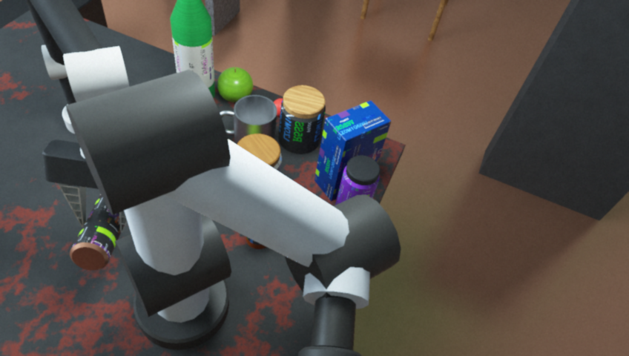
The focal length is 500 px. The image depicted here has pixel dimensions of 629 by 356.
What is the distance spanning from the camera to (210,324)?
742 millimetres

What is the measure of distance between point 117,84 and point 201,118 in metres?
0.218

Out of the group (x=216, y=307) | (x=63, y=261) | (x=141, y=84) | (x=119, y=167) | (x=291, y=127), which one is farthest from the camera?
(x=291, y=127)

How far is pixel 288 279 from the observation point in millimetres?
840

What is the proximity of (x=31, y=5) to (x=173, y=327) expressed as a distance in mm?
506

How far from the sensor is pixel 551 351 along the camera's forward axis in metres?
1.638

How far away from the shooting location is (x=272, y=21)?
259.4 cm

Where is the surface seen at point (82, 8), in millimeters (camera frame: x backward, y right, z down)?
(-1933, -893, -653)

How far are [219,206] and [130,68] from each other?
739mm

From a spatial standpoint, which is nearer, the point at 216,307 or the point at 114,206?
the point at 114,206

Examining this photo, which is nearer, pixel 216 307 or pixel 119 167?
pixel 119 167

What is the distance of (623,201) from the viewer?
2.089 m

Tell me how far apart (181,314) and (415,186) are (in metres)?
1.432

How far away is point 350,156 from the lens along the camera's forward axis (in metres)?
0.868

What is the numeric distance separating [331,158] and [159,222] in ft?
1.353

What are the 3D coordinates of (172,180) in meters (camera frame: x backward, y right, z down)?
(-0.462, -0.131, 0.002)

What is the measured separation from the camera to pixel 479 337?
164.0 cm

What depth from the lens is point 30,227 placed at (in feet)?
2.778

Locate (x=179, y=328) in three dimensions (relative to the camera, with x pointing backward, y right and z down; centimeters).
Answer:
(-73.3, -19.7, 22.0)

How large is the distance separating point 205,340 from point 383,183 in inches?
17.70

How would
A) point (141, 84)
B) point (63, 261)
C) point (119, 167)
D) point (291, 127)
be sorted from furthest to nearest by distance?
point (291, 127)
point (63, 261)
point (141, 84)
point (119, 167)

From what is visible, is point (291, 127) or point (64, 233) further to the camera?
point (291, 127)

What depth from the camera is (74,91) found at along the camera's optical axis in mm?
597
